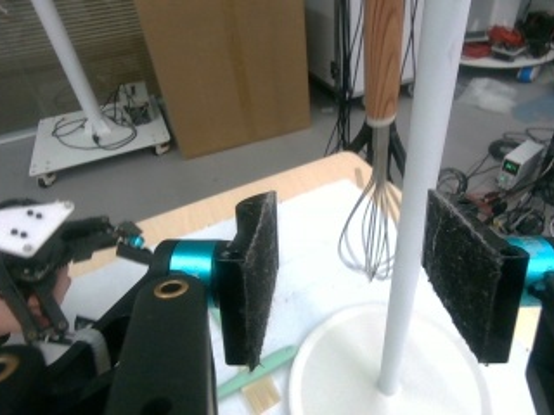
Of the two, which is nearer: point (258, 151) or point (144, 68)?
point (258, 151)

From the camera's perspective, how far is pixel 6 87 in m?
2.256

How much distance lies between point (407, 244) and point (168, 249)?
18.9 cm

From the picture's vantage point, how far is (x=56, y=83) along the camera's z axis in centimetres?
233.4

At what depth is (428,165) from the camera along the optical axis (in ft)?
0.644

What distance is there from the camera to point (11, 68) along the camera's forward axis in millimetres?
2213

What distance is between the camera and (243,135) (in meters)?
2.010

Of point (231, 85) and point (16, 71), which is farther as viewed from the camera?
point (16, 71)

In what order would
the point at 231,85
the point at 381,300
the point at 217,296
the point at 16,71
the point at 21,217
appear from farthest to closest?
the point at 16,71
the point at 231,85
the point at 381,300
the point at 21,217
the point at 217,296

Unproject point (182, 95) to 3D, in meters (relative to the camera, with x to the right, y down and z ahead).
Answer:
(-0.433, -0.520, 1.798)

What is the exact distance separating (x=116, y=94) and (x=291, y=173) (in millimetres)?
1968

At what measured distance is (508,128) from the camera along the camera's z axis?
1.911 m

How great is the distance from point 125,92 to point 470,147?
1.927 metres

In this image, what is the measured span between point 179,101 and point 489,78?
1918 mm

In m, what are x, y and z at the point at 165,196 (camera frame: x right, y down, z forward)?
(-0.501, -0.051, 1.767)

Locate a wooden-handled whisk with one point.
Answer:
[374,215]

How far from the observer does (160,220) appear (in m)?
0.676

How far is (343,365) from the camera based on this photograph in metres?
0.403
